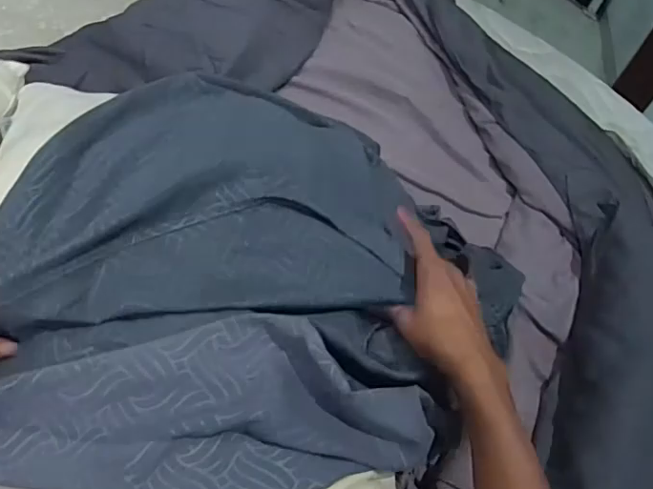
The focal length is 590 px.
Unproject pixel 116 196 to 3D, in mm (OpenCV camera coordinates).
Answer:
(-160, -39, 433)

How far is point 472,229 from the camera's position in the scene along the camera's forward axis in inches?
34.73

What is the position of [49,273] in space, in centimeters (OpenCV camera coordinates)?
(-19.6, 1.9, 38.6)

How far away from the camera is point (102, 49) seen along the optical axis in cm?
83.5

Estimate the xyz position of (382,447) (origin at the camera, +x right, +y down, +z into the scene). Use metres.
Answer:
(0.048, 0.146, 0.423)

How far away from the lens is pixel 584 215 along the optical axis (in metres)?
0.875

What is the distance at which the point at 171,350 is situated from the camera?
1.286ft

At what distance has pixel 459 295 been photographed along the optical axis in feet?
1.552

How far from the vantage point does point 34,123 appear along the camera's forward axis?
517mm

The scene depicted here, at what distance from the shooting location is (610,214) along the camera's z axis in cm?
82.9

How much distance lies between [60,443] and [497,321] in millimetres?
524

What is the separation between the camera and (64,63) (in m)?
0.809

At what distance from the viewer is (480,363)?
0.434 meters
